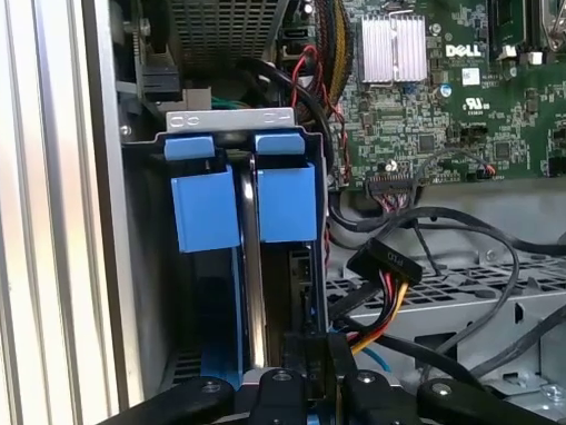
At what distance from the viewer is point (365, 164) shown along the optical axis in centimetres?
29.9

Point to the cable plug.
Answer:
(387,269)

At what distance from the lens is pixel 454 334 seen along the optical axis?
23.0 cm

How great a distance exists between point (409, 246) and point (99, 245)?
0.218 metres

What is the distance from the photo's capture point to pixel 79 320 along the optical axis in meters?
0.303

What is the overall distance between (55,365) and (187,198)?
0.225 metres

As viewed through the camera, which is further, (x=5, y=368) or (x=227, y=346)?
(x=5, y=368)

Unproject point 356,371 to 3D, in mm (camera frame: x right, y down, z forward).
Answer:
(21, 45, 123)

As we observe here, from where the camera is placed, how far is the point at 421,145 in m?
0.304

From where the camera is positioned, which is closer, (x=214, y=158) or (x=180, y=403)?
(x=180, y=403)

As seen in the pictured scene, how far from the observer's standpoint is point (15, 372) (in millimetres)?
297

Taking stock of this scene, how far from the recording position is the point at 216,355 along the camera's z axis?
0.235 m

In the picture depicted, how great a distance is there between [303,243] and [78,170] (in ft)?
0.664

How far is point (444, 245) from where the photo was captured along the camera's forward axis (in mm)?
320

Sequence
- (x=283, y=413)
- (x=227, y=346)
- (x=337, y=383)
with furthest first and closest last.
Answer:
1. (x=227, y=346)
2. (x=337, y=383)
3. (x=283, y=413)

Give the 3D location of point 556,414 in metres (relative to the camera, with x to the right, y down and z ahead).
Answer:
(0.127, 0.094, 0.200)

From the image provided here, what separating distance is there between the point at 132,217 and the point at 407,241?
21.8cm

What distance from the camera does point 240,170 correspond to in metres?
0.161
